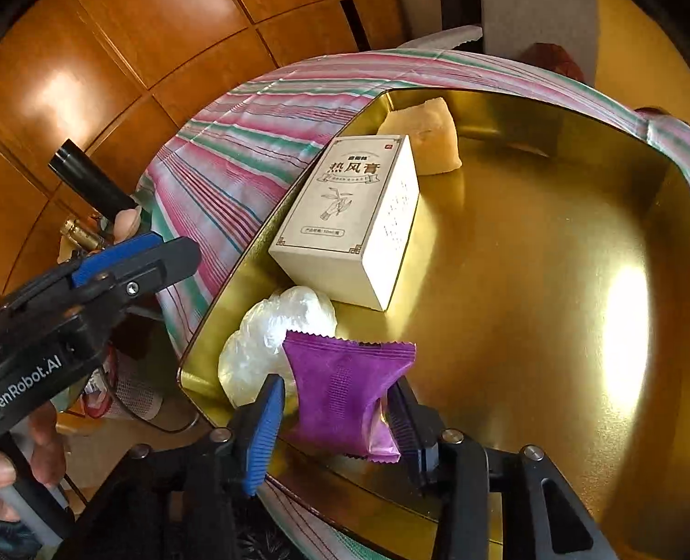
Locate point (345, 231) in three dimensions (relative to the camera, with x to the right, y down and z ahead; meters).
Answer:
(0.000, -0.022, 0.125)

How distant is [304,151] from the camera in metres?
0.280

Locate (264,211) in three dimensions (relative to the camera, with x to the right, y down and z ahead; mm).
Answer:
(-71, -62, 241)

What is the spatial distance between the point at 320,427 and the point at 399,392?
1.33 inches

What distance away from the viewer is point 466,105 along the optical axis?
0.604 feet

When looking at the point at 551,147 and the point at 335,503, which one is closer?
the point at 335,503

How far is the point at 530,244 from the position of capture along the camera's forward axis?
5.82 inches

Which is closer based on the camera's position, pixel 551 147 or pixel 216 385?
pixel 216 385

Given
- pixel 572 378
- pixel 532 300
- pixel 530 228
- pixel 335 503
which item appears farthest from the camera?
pixel 530 228

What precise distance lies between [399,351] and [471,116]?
20.8cm

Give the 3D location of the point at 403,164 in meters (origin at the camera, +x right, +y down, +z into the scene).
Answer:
(0.033, -0.065, 0.147)

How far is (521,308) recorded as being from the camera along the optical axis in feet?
0.434

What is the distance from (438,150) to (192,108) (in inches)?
29.75

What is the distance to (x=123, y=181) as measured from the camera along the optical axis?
55.4 cm

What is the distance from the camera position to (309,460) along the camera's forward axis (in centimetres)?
12.0

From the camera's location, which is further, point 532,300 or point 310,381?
point 532,300

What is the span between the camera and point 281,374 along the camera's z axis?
0.115 meters

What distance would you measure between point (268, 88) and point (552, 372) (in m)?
0.648

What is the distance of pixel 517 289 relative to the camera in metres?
0.138

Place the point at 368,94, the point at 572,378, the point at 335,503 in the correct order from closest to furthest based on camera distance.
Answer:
the point at 335,503 < the point at 572,378 < the point at 368,94

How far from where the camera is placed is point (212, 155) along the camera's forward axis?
37.1 cm

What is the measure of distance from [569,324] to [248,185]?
0.303 m
